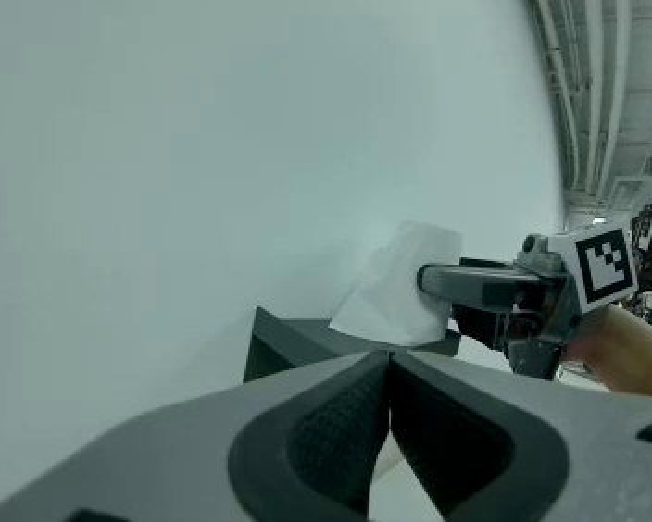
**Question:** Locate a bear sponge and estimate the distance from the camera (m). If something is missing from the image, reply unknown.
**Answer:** unknown

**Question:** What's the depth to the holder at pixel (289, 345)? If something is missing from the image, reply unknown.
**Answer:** approximately 0.175 m

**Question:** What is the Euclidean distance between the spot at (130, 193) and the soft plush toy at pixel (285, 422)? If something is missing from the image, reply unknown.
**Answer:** unknown

